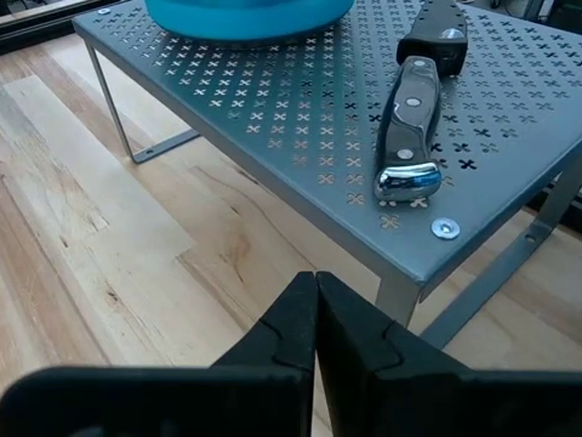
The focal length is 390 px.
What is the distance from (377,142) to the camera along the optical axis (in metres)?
0.161

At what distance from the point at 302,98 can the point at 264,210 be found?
150mm

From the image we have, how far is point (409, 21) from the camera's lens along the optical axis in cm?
26.4

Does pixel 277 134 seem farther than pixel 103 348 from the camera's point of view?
No

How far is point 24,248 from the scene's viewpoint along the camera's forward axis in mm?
313

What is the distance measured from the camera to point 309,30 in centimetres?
23.6

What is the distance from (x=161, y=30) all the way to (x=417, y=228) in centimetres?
23.0

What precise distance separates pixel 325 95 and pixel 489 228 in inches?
4.16

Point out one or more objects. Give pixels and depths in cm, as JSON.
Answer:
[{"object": "black-handled knife", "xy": [410, 126], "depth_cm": 15.7}]

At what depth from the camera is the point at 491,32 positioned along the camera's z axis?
24.9 cm

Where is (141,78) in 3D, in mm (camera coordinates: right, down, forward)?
(-90, -84, 232)

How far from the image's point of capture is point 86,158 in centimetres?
39.6

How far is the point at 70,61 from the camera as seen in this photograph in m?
0.562

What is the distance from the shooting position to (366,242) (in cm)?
13.5

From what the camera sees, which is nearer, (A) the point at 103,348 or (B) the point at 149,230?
(A) the point at 103,348

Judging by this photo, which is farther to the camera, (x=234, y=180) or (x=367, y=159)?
(x=234, y=180)

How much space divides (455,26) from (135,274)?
0.883 ft

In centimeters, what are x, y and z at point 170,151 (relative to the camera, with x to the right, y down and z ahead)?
(-12.5, -6.9, 40.1)
